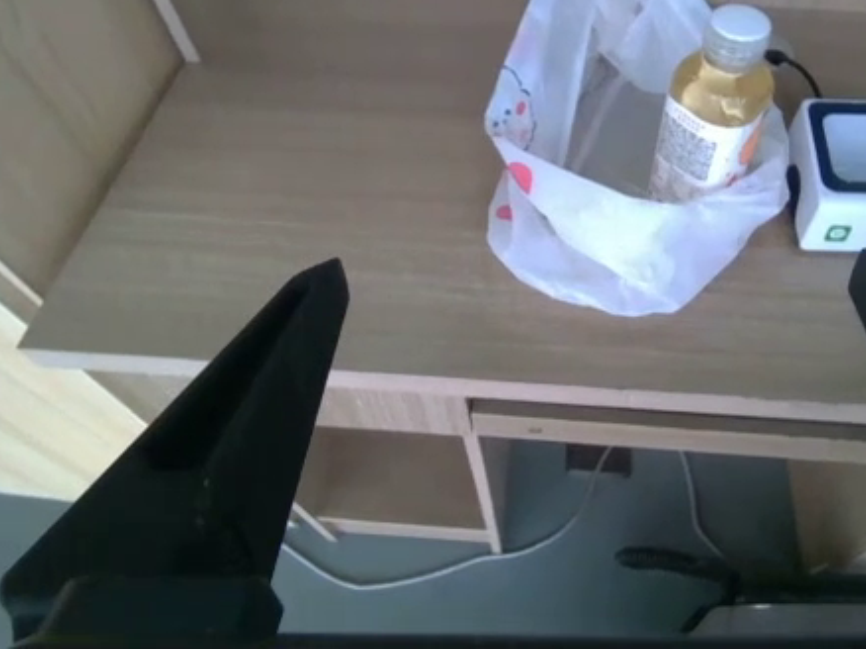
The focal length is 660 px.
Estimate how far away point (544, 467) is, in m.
1.135
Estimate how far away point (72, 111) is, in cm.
52.2
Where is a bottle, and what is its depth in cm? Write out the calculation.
Pixel: (722, 82)
Endpoints: (668, 92), (761, 120)
Size in pixels = √((761 - 668)² + (120 - 92)²) = 97 px
Real size ≈ 6.2 cm
Distance = focal length · real size / size in pixels = 660 · 6.2 / 97 = 42.2 cm
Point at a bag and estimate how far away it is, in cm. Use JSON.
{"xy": [617, 252], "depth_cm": 43.1}
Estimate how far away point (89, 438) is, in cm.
74.7
